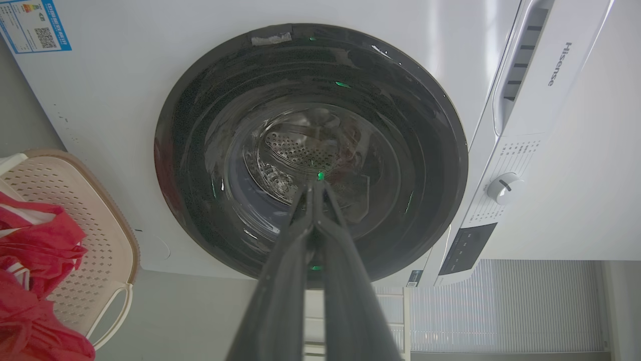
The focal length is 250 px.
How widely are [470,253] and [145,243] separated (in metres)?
0.766

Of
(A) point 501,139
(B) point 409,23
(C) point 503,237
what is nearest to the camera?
(B) point 409,23

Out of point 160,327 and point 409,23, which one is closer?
point 409,23

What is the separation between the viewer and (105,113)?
1.304 ft

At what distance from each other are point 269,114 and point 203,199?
20.1 centimetres

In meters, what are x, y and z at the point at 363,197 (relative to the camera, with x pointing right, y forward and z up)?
(0.086, 0.484, -0.049)

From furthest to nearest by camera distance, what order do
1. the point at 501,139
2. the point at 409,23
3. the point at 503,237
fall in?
the point at 503,237, the point at 501,139, the point at 409,23

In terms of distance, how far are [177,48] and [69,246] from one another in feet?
1.265

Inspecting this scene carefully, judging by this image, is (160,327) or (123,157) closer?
(123,157)

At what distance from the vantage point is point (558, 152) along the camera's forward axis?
1.533 ft

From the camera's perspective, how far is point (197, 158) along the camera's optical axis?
399mm

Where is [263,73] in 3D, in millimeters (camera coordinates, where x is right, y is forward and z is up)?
(-74, 321, 130)

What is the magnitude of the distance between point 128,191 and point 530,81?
73.6 centimetres

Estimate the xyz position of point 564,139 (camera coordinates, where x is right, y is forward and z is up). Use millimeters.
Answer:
(469, 450, 65)

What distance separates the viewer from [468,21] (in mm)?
302

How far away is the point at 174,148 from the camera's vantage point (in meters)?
0.384

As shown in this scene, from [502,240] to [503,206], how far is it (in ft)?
0.552

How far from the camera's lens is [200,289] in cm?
91.9

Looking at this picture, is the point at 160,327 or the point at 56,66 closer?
the point at 56,66

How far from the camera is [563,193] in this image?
1.720ft

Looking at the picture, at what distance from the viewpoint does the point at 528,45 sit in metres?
0.327

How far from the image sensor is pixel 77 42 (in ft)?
1.122

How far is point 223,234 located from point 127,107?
0.273 m
